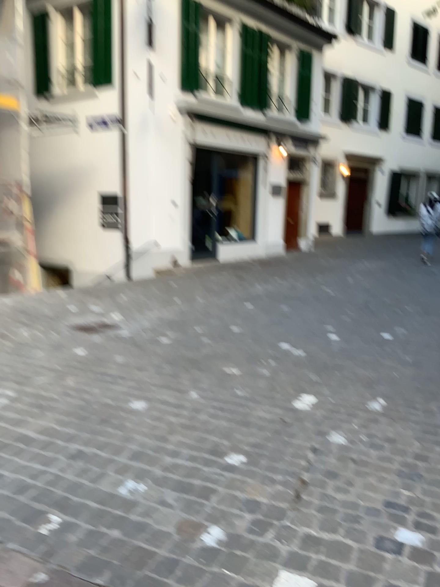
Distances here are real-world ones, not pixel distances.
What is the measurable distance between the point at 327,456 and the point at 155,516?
896mm

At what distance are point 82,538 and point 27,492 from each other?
42 centimetres

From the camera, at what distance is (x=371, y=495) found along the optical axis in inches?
79.8

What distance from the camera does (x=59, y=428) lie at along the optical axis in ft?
8.60

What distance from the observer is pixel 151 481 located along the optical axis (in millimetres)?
2125

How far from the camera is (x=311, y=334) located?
4723mm

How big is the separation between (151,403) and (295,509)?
1.27 meters

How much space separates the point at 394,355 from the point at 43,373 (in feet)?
9.12

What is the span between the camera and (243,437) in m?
2.53

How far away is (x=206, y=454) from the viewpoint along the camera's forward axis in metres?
2.36

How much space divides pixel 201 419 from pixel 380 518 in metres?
1.14

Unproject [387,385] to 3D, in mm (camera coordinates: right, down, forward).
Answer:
(1155, 674, 3357)

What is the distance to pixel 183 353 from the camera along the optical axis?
4.09 metres

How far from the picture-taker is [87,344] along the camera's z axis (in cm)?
433

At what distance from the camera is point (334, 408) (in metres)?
2.93

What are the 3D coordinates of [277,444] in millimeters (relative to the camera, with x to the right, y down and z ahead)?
(293, 793, 2459)

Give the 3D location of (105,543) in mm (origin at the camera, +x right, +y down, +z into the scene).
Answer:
(-405, 913, 1743)
